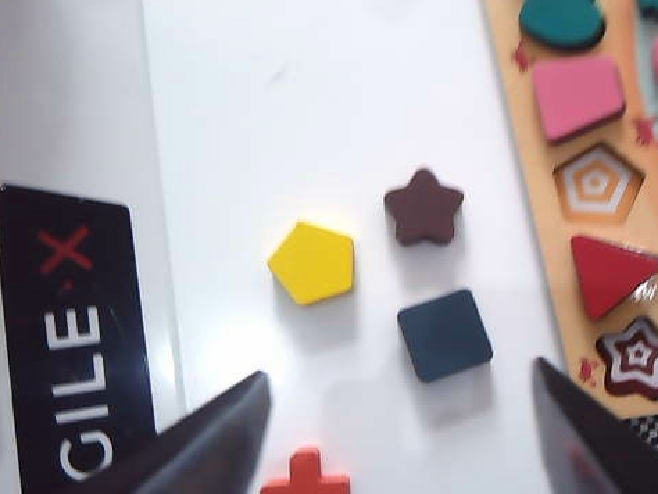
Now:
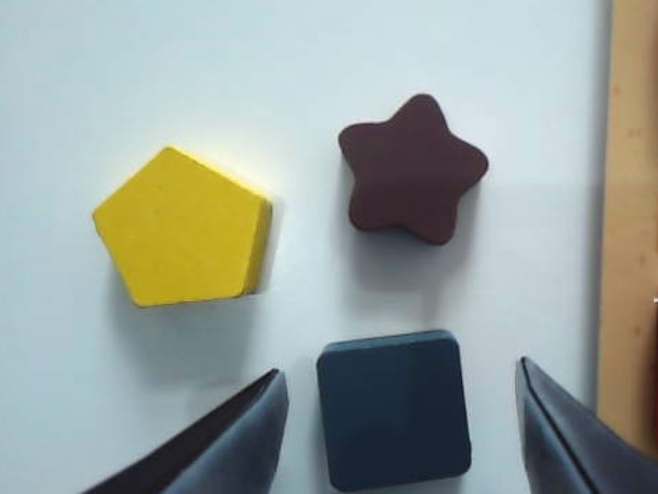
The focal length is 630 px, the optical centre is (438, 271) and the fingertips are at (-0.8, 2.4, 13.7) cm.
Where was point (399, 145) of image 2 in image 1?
[415, 197]
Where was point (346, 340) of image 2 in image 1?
[408, 306]
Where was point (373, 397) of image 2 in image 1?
[432, 328]
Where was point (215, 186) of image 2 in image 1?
[325, 237]
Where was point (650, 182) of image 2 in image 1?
[550, 186]
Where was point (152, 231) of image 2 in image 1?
[299, 264]
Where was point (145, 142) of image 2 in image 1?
[286, 222]
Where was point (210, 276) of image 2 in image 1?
[332, 282]
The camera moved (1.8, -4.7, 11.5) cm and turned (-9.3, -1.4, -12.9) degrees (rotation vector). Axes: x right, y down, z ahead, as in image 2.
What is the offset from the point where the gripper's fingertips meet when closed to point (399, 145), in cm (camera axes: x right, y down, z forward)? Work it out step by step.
In image 1: (415, 197)
Lens distortion: small
Without the rotation = (415, 197) rotated by (9.3, 1.4, 12.9) degrees = (459, 90)
Shift in x = 459 - 399 = 60 px
Pixels from centre = 459 - 438 = 21 px
Depth = (focal length * move right - pixels from centre * move ahead) / shift = (630 * 1.8 - 21 * 11.5) / 60 = (1134 - 241.5) / 60 = 892.5 / 60 = 14.9 cm
Right of the camera = (x - centre x) * depth / focal length = (399 - 438) * 14.9 / 630 = -0.9 cm
Down from the camera = (y - centre y) * depth / focal length = (145 - 271) * 14.9 / 630 = -3.0 cm
From the fingertips = (right, down, depth) - fingertips = (-0.9, -3.0, 14.9) - (-0.8, 2.4, 13.7) = (-0.1, -5.4, 1.2) cm
Is that point where the fingertips would close? no
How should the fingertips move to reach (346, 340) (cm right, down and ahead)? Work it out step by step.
In image 1: (408, 306)
Lens distortion: small
Without the rotation = (408, 306) rotated by (9.3, 1.4, 12.9) degrees = (428, 198)
Shift in y = 198 - 340 = -142 px
Pixels from centre = 198 - 271 = -73 px
Depth = (focal length * move down - pixels from centre * move ahead) / shift = (630 * (-4.7) - (-73) * 11.5) / (-142) = (-2961 - (-839.5)) / (-142) = -2121.5 / (-142) = 14.9 cm
Right of the camera = (x - centre x) * depth / focal length = (346 - 438) * 14.9 / 630 = -2.2 cm
Down from the camera = (y - centre y) * depth / focal length = (340 - 271) * 14.9 / 630 = 1.6 cm
From the fingertips = (right, down, depth) - fingertips = (-2.2, 1.6, 14.9) - (-0.8, 2.4, 13.7) = (-1.4, -0.8, 1.2) cm
Is that point where the fingertips would close? maybe
